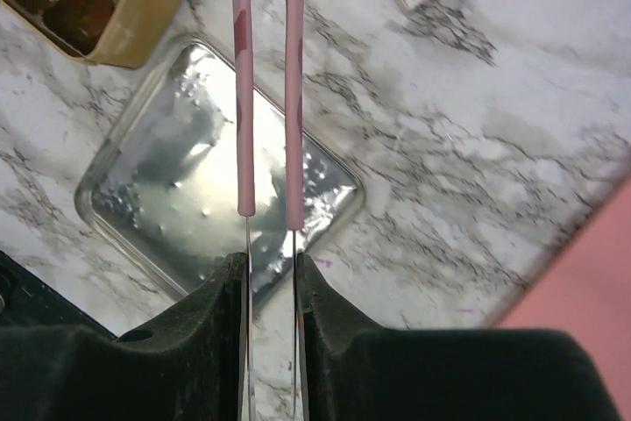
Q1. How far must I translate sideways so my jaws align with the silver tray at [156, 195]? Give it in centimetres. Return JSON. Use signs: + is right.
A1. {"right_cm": -10.3}

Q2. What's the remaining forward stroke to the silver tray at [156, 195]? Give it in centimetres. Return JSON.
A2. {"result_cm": 13.4}

